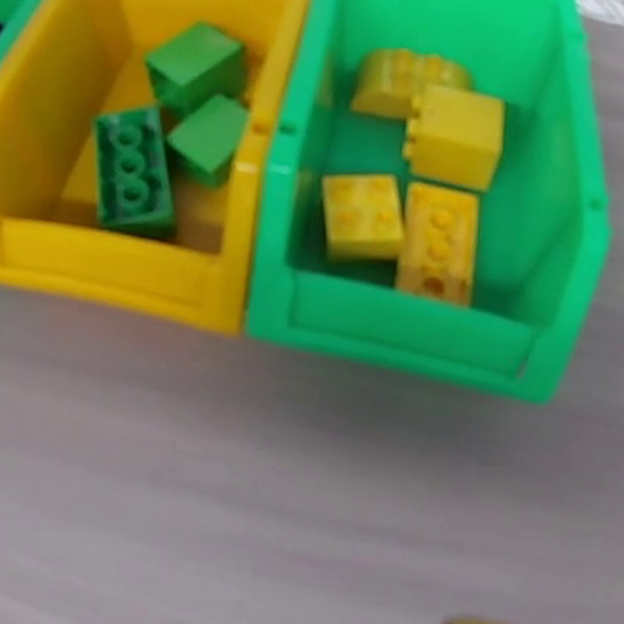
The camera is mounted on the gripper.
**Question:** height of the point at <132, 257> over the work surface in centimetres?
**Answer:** Its height is 4.5 centimeters.

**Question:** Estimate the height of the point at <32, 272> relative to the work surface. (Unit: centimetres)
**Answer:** Its height is 3.7 centimeters.

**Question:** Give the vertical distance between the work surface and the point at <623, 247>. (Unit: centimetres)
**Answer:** Its height is 0.0 centimeters.

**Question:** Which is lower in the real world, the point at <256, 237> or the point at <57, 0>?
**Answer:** The point at <256, 237> is lower.

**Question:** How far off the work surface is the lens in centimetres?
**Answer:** It's 26.0 centimeters up.

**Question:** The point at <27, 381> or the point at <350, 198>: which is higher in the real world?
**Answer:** It's the point at <350, 198>.

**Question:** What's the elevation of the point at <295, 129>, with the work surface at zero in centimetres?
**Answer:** Its height is 8.1 centimeters.

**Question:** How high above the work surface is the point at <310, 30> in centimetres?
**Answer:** Its height is 8.0 centimeters.

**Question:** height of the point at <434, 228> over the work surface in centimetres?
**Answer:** It's 1.7 centimeters up.

